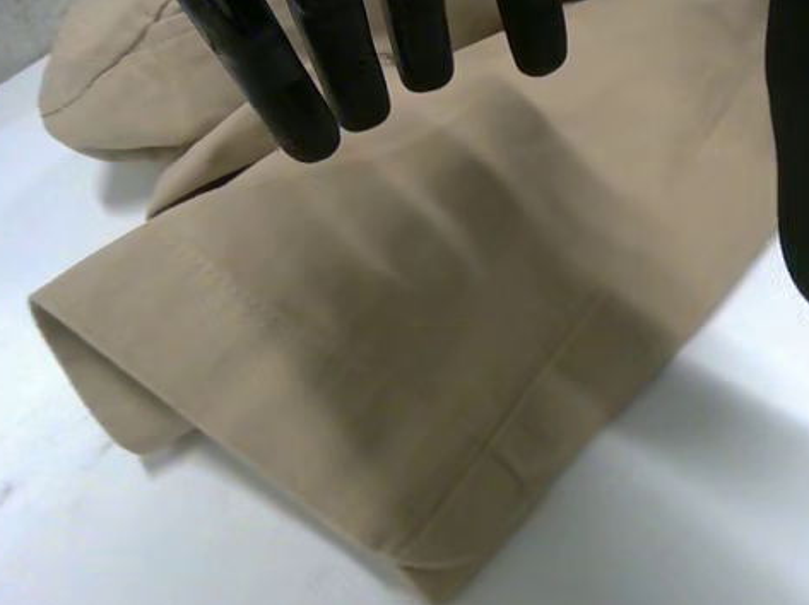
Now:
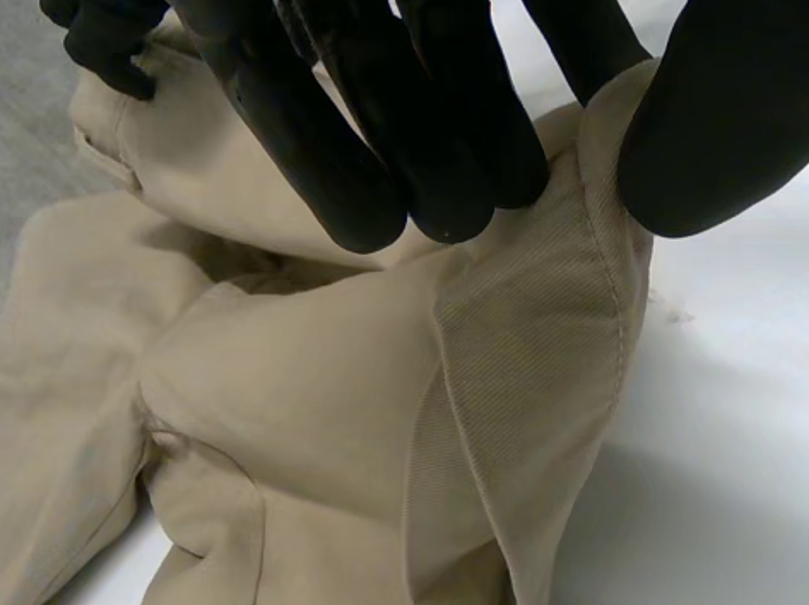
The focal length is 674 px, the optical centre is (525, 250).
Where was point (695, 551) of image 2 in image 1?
[656, 313]
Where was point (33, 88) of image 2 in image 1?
out of view
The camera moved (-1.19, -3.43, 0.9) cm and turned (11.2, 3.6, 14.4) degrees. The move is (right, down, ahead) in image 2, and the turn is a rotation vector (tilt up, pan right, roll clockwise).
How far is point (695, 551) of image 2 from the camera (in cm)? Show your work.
Match in image 1: (656, 313)
Lens distortion: small
With the camera's turn undone = (656, 313) rotated by (-11.2, -3.6, -14.4) degrees = (645, 417)
Shift in y = 417 - 551 = -134 px
Pixels from centre = 417 - 250 = 167 px
Depth = (focal length * move down - pixels from centre * move ahead) / shift = (674 * (-3.43) - 167 * 0.9) / (-134) = (-2311.82 - 150.3) / (-134) = -2462.12 / (-134) = 18.4 cm
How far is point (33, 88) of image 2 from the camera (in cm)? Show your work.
Match in image 1: out of view, so can't triangulate
Estimated depth ~ 64.3 cm
